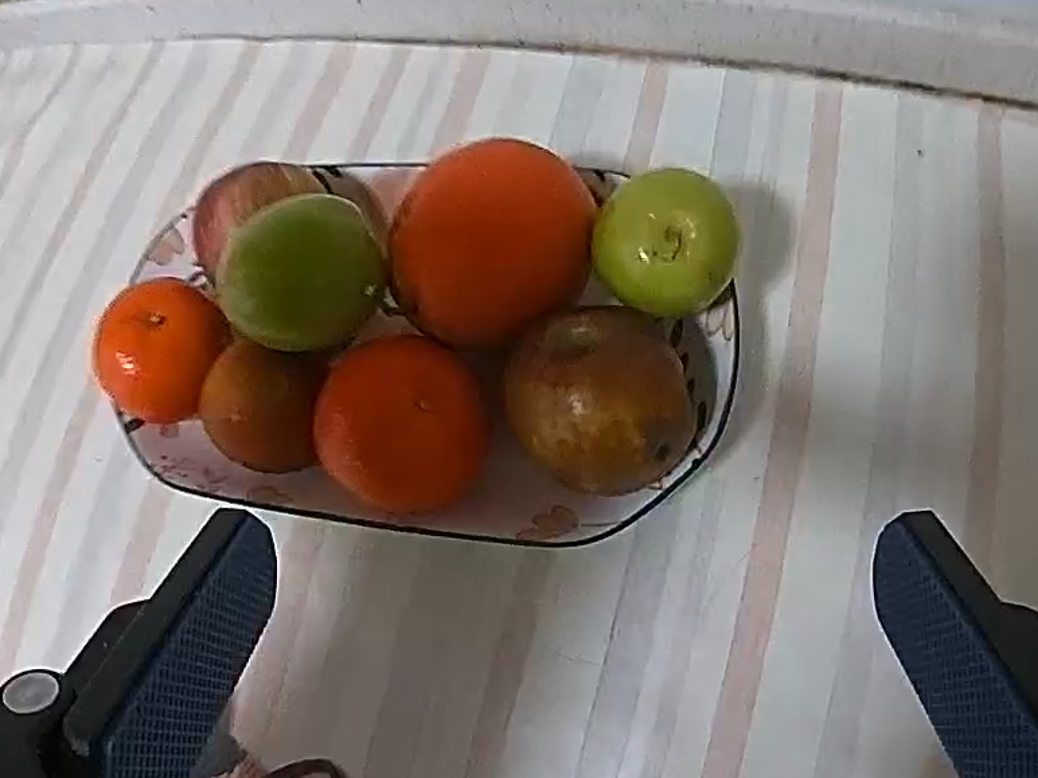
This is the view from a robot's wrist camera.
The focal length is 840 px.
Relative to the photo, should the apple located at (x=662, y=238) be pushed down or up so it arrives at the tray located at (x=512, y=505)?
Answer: down
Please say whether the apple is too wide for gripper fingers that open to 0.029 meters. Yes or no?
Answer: Yes.
